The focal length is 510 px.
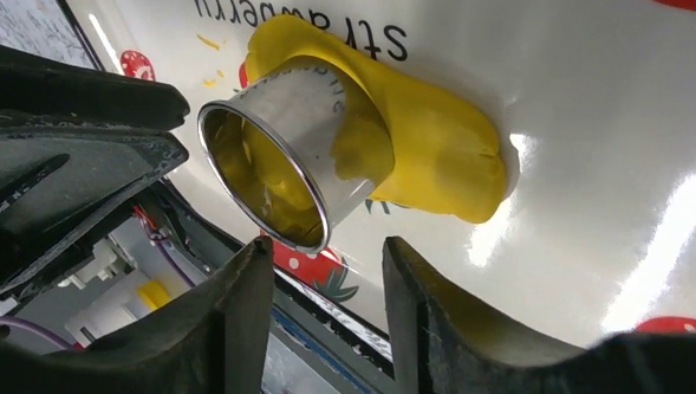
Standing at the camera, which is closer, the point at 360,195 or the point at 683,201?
the point at 683,201

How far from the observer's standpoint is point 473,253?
7.22 inches

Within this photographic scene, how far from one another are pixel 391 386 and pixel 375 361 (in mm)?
22

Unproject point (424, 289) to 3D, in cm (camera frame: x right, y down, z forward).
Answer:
(1.4, 1.7, 9.8)

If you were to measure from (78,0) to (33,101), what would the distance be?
0.540 feet

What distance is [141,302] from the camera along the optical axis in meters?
0.901

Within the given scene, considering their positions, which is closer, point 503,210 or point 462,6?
point 462,6

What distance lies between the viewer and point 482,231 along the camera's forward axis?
0.171m

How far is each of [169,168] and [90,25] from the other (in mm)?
200

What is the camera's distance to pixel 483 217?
0.155m

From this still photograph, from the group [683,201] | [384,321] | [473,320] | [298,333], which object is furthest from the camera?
[298,333]

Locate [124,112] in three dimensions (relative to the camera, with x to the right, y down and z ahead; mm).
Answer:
(-78, -29, 175)

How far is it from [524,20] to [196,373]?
3.82 inches

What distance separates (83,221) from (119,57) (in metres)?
0.178

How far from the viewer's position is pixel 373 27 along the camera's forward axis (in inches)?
5.71

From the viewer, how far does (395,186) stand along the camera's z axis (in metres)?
0.176

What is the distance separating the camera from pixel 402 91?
5.85 inches

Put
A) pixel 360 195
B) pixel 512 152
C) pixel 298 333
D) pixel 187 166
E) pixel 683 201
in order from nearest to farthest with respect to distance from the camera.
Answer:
pixel 683 201 < pixel 512 152 < pixel 360 195 < pixel 187 166 < pixel 298 333

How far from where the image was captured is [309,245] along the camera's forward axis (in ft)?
0.567

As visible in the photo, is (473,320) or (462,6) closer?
(473,320)

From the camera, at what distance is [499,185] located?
0.476ft

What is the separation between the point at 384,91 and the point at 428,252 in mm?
77

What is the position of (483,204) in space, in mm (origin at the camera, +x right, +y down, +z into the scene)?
(40, 2, 151)
